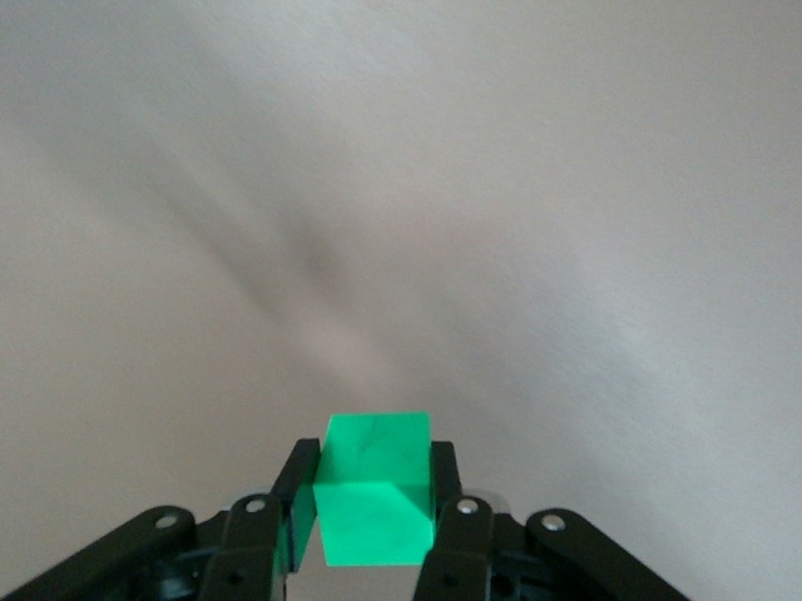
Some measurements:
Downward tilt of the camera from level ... 71 degrees
